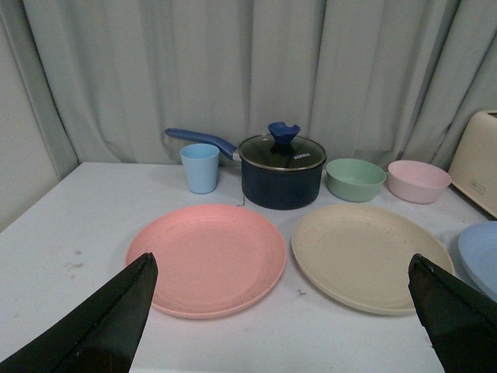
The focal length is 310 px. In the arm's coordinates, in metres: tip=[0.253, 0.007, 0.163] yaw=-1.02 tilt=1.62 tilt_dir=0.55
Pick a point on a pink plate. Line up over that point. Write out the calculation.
Pink plate: at (220, 254)
Spot straight below the gripper: below the image
Error right in the image ≈ -0.041 m
Error up in the image ≈ 0.292 m
Image right, in the arm's axes = (cos(yaw), sin(yaw)) = (cos(-1.02), sin(-1.02)) = (0.523, -0.852)
Image up, in the arm's axes = (-sin(yaw), cos(yaw)) = (0.852, 0.523)
Move = error right * image right + error up * image up = -0.041 * (0.523, -0.852) + 0.292 * (0.852, 0.523) = (0.227, 0.188) m
Target = tip + move = (0.253, 0.007) + (0.227, 0.188) = (0.480, 0.195) m
Distance to move = sqrt(0.227^2 + 0.188^2) = 0.295 m
Lined up before the move (within 0.02 m)? 0.295 >= 0.02, so no
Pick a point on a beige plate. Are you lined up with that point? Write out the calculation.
Beige plate: at (354, 250)
Spot straight below the gripper: below the image
Error right in the image ≈ 0.166 m
Error up in the image ≈ 0.303 m
Image right, in the arm's axes = (cos(yaw), sin(yaw)) = (cos(-1.02), sin(-1.02)) = (0.523, -0.852)
Image up, in the arm's axes = (-sin(yaw), cos(yaw)) = (0.852, 0.523)
Move = error right * image right + error up * image up = 0.166 * (0.523, -0.852) + 0.303 * (0.852, 0.523) = (0.345, 0.017) m
Target = tip + move = (0.253, 0.007) + (0.345, 0.017) = (0.598, 0.024) m
Distance to move = sqrt(0.345^2 + 0.017^2) = 0.345 m
Lined up (within 0.02 m)? 0.345 >= 0.02, so no
